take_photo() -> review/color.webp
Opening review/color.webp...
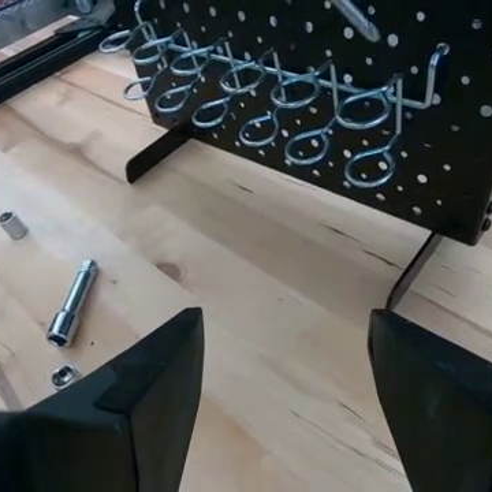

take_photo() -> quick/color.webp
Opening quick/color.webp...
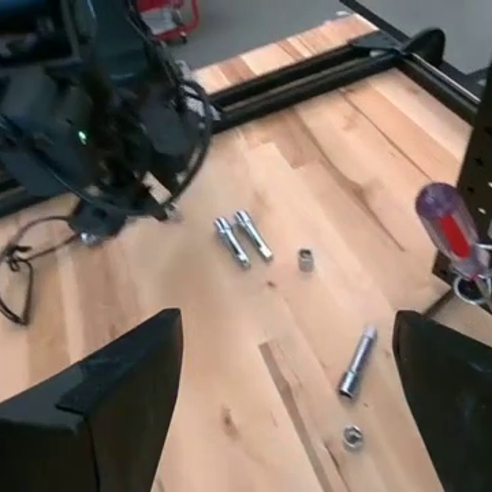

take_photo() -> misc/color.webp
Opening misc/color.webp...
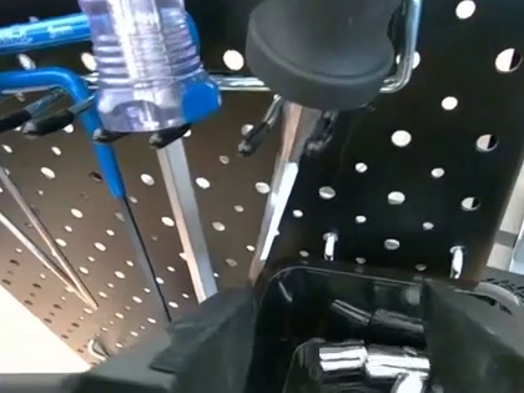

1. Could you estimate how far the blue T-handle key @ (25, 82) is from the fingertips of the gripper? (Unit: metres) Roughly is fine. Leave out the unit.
0.11
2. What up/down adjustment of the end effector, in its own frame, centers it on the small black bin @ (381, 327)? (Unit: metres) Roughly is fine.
0.05 down
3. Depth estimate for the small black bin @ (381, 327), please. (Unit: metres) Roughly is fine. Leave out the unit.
0.18
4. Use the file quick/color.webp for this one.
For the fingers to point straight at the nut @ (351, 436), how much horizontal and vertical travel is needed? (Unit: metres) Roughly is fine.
0.07 to the right, then 0.21 down
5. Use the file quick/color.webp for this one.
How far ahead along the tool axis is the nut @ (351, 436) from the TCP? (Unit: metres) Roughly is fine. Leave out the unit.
0.18
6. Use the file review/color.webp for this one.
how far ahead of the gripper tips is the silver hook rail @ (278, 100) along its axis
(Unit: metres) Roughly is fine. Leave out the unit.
0.21
